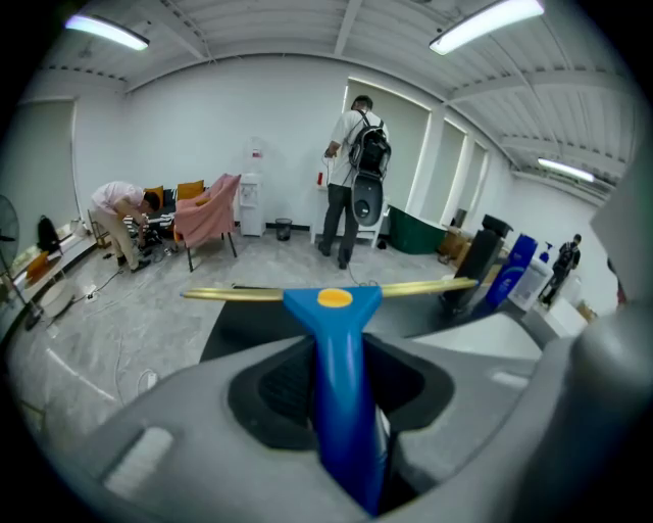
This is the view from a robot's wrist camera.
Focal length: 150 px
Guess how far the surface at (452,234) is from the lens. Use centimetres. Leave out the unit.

225

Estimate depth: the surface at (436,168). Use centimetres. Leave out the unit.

227

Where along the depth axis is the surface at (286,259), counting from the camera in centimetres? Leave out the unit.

164

